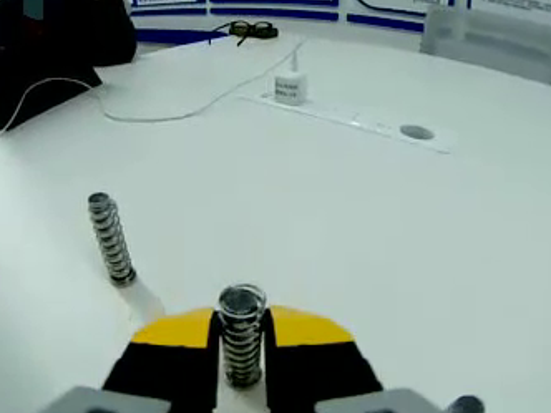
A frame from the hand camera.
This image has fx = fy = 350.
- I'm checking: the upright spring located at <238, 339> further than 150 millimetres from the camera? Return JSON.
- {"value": false}
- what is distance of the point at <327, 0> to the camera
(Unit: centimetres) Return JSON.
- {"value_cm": 200.5}
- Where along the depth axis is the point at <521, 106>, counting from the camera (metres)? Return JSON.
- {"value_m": 0.482}
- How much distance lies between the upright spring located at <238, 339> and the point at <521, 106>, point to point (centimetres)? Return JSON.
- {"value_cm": 61.1}
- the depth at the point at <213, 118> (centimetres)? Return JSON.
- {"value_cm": 40.1}
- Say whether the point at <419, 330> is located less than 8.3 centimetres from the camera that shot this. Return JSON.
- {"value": false}
